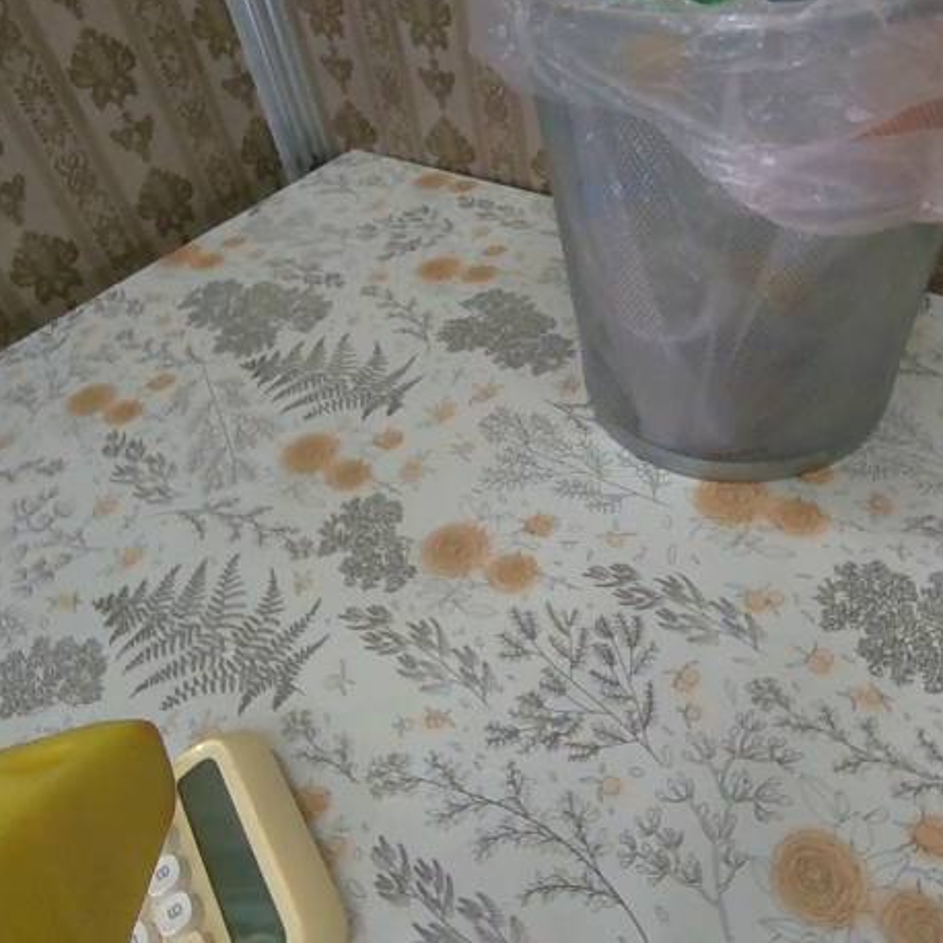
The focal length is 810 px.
Q: What's the camera depth reading for the calculator?
A: approximately 343 mm
Q: to reach the calculator do the jaws go right?
A: no
